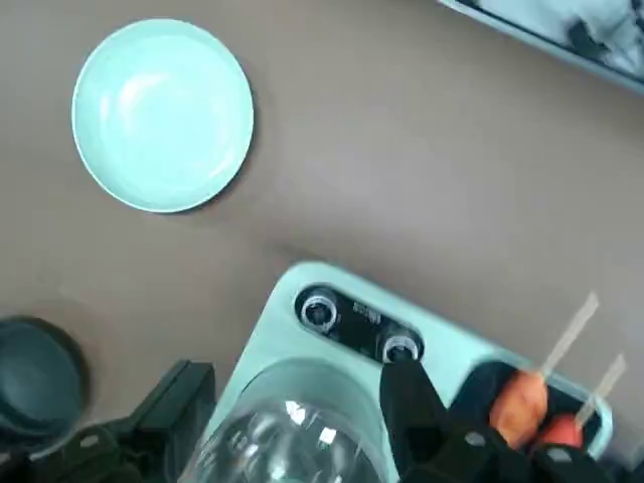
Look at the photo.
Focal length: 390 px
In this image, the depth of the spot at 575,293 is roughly 16.2 inches.
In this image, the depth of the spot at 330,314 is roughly 14.9 inches.
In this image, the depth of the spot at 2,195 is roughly 17.8 inches.
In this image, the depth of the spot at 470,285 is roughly 16.5 inches.
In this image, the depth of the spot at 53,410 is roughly 18.5 inches.
